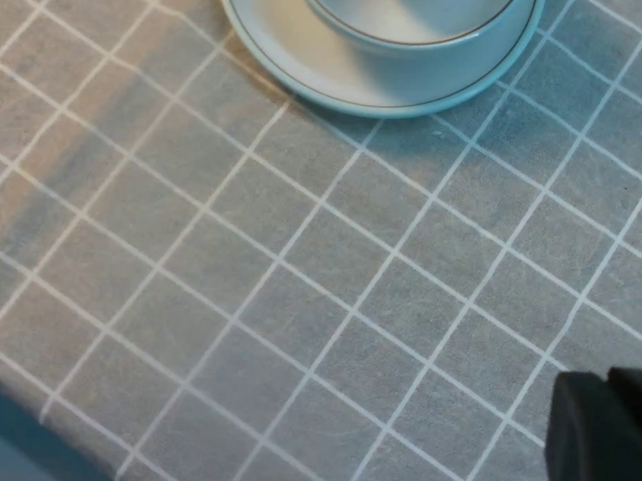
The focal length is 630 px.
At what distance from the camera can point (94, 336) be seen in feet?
1.075

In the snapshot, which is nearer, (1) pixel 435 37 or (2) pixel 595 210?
(1) pixel 435 37

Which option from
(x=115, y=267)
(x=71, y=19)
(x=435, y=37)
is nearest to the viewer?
(x=435, y=37)

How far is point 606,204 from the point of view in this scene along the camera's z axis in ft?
1.121

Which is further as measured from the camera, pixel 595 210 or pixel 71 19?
pixel 71 19

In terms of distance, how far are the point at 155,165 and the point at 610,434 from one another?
0.298m

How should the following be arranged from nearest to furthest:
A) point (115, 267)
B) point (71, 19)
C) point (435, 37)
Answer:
point (435, 37) → point (115, 267) → point (71, 19)

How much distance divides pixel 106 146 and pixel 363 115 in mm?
138

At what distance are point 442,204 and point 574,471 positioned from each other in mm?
266

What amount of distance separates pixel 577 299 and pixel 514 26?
154mm

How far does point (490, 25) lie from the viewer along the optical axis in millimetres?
306

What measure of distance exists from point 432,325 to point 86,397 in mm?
177

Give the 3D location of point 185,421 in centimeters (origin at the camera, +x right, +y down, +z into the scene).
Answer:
(-6.7, 9.0, 31.8)

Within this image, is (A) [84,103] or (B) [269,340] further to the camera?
(A) [84,103]

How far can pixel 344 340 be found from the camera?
12.85 inches

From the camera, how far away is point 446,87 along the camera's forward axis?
0.338 m

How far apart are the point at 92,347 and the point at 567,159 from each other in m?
0.272

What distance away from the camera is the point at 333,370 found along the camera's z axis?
323 mm

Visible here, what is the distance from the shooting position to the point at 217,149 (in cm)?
34.9

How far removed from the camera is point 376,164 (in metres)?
0.347

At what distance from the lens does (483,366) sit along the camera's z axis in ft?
1.060

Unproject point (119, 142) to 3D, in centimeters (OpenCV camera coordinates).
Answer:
(-10.7, -5.3, 35.0)

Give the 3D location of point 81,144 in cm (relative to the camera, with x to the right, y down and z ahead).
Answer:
(-12.7, -5.1, 35.0)
